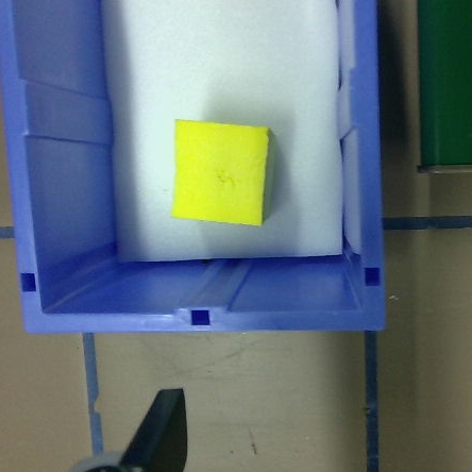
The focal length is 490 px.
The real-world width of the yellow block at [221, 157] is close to 6 cm.
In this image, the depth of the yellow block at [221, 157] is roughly 32 cm.
